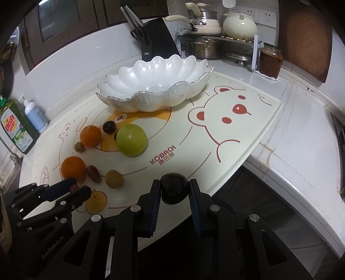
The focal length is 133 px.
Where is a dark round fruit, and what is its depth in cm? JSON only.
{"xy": [174, 190], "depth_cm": 10.6}
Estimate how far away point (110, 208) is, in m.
0.153
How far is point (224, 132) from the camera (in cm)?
21.5
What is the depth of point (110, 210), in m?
0.152
